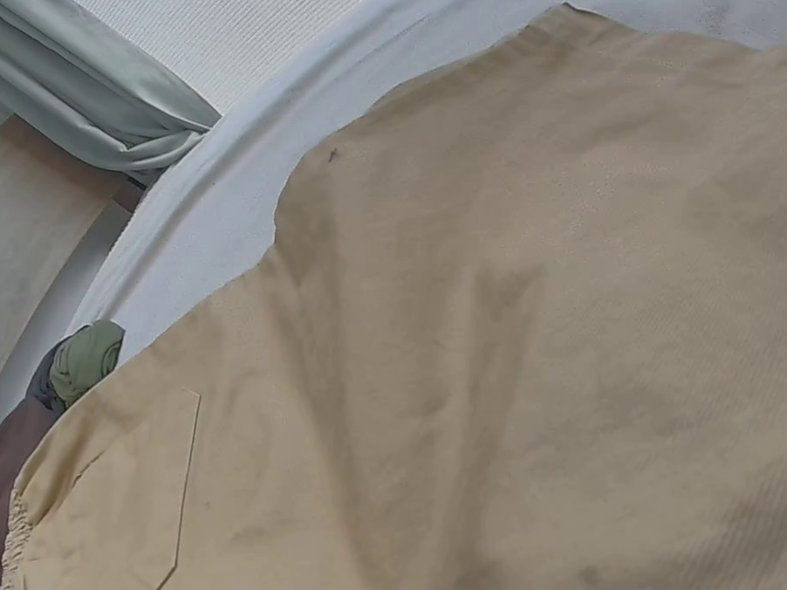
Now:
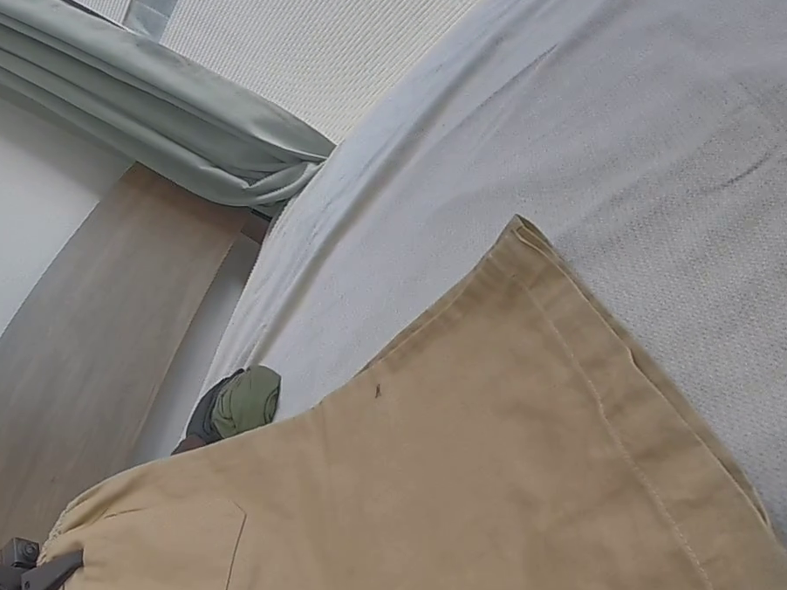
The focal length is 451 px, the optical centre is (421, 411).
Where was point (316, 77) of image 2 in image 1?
[212, 45]
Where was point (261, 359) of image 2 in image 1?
[110, 314]
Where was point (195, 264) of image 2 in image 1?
[60, 227]
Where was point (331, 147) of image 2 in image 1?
[218, 116]
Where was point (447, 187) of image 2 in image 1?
[312, 131]
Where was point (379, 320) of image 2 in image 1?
[225, 256]
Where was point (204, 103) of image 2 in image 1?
[94, 58]
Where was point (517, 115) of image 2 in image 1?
[392, 65]
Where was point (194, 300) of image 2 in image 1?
[55, 266]
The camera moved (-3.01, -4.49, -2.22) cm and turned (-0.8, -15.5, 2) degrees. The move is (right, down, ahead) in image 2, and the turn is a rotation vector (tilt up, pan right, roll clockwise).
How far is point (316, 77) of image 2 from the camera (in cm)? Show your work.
Same point in image 1: (212, 45)
Lens distortion: too large to triangulate
Depth ≈ 105.2 cm
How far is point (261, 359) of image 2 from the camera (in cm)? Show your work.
Same point in image 1: (110, 314)
Lens distortion: too large to triangulate
Depth ≈ 64.9 cm
